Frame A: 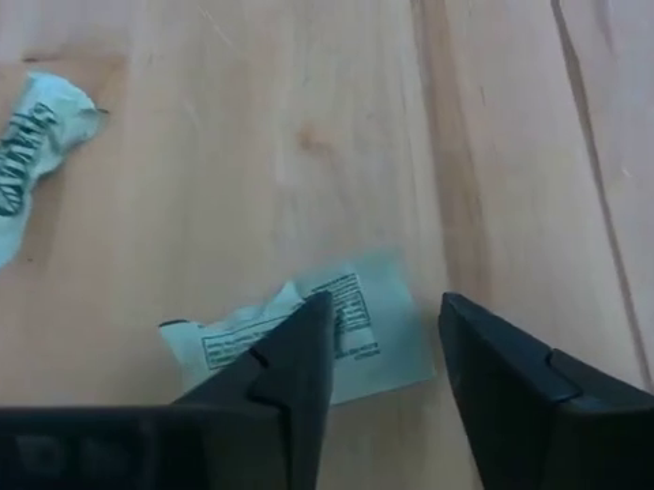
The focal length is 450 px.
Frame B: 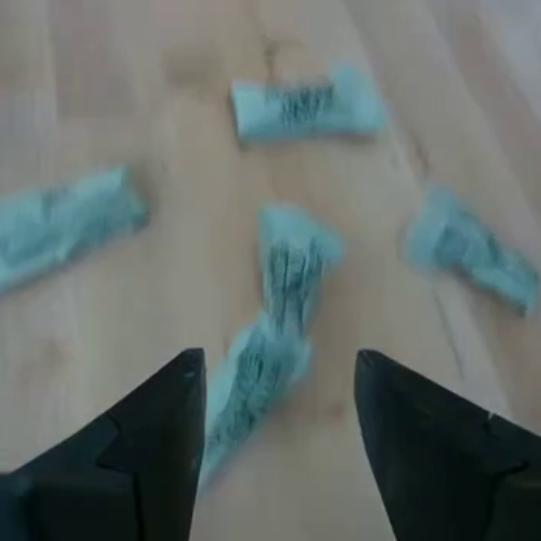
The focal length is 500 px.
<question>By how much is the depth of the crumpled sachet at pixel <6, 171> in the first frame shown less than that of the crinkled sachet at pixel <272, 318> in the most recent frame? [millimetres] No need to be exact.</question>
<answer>47 mm.</answer>
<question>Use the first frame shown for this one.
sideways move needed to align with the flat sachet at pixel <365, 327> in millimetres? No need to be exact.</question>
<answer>Left: 8 mm.</answer>
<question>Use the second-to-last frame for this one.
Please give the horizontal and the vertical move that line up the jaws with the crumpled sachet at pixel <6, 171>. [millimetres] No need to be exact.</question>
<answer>Left: 98 mm, up: 33 mm.</answer>
